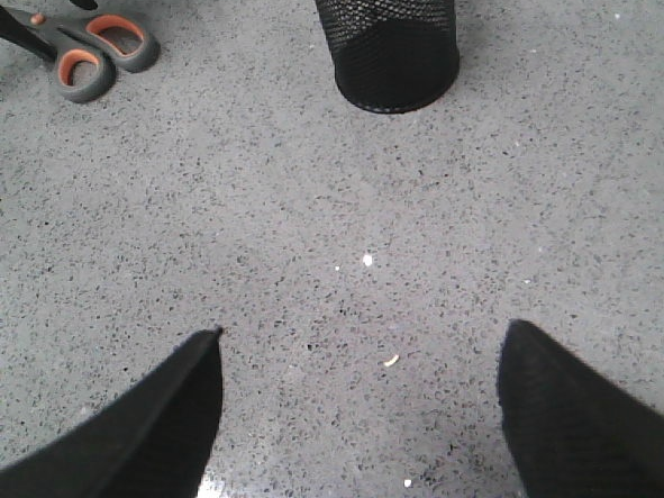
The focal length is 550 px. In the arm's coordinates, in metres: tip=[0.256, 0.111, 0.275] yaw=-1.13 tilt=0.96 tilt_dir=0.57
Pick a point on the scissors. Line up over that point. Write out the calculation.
Scissors: at (79, 42)
Spot straight below the gripper: (429, 476)
Gap right in the image ≈ -0.231 m
Gap up in the image ≈ 0.306 m
Image right, in the arm's axes = (cos(yaw), sin(yaw)) = (cos(-1.13), sin(-1.13)) = (0.427, -0.904)
Image up, in the arm's axes = (-sin(yaw), cos(yaw)) = (0.904, 0.427)
Move = gap right * image right + gap up * image up = -0.231 * (0.427, -0.904) + 0.306 * (0.904, 0.427) = (0.178, 0.339) m
New position = tip + move = (0.256, 0.111) + (0.178, 0.339) = (0.434, 0.450) m
Length of the move = sqrt(0.178^2 + 0.339^2) = 0.383 m
Lined up already (within 0.02 m)? 0.383 >= 0.02, so no
